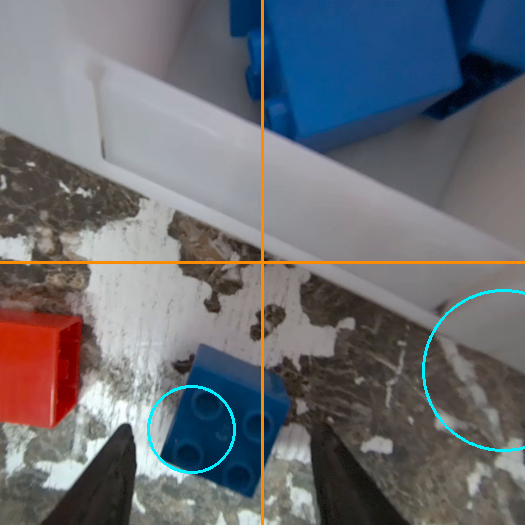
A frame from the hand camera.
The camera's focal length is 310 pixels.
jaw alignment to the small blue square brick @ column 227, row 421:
right 0.3 centimeters, then up 0.5 centimeters
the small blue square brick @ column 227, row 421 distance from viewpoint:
9.5 centimeters
